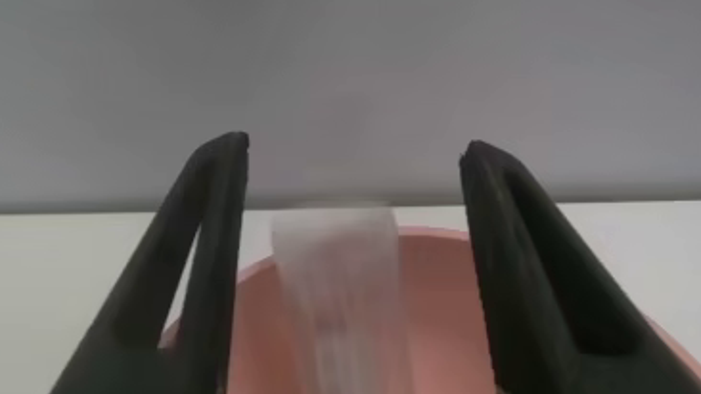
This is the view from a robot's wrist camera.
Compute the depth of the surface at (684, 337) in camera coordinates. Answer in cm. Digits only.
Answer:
23.4
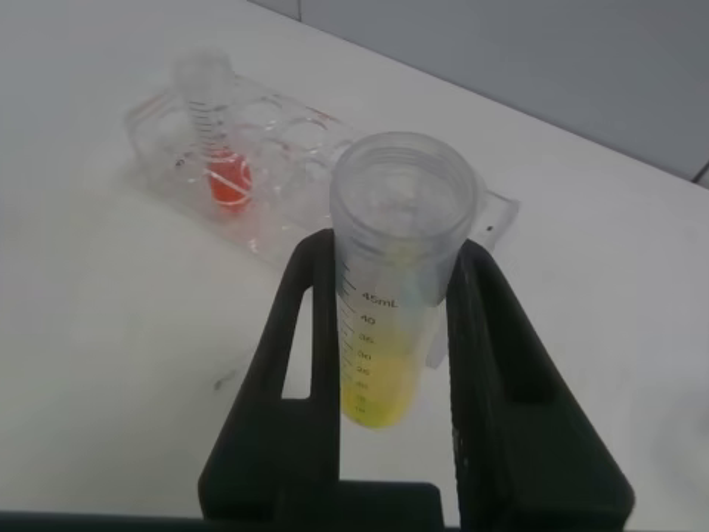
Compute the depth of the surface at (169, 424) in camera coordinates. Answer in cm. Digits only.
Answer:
26.9
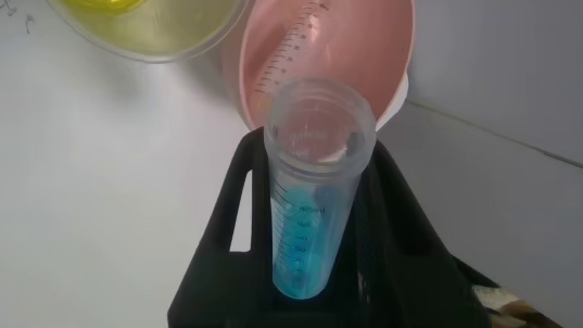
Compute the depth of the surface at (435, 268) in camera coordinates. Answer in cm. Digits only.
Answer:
7.7
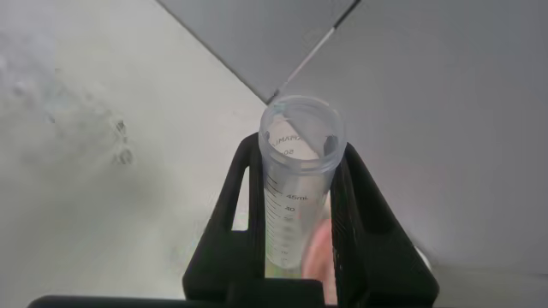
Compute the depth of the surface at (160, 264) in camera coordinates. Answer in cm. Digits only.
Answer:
31.0
